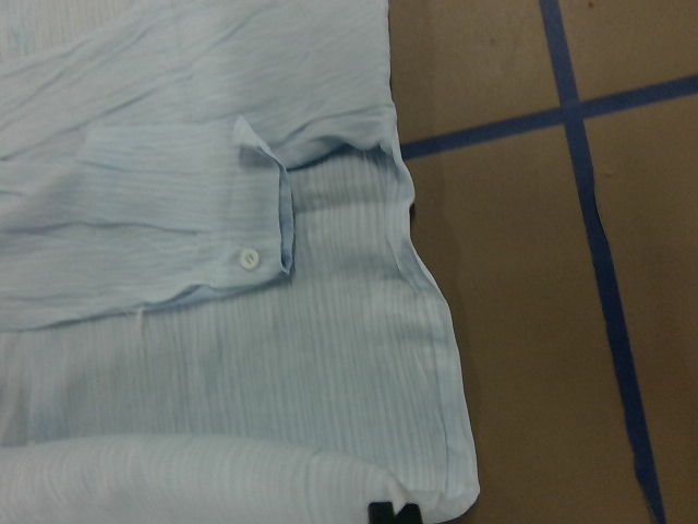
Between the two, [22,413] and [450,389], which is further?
[22,413]

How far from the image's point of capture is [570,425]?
263mm

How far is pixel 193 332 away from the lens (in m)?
0.323

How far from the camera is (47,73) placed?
1.216 ft

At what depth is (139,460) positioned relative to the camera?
0.218m

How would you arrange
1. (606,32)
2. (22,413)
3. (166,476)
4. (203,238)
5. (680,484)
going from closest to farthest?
(166,476), (680,484), (606,32), (203,238), (22,413)

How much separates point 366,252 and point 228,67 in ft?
0.511

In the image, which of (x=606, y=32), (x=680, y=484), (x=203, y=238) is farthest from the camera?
(x=203, y=238)

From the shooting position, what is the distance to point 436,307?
0.280m

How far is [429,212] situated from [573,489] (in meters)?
0.165

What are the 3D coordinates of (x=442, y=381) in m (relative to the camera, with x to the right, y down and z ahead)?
(0.050, 0.066, 0.276)

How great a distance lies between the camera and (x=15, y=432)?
1.158ft

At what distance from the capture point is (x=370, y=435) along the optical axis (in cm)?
28.8

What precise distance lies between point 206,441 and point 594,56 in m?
0.279

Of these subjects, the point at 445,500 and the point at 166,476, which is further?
the point at 445,500

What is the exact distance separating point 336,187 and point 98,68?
8.00 inches

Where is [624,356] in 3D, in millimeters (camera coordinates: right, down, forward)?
(141, 49, 260)

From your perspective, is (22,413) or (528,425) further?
(22,413)

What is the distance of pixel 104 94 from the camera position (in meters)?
0.355

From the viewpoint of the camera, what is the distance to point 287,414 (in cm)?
30.2

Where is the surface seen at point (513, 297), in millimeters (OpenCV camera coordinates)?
(89, 20, 276)

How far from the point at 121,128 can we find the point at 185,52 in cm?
6.7

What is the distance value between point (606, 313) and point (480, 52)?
161 millimetres
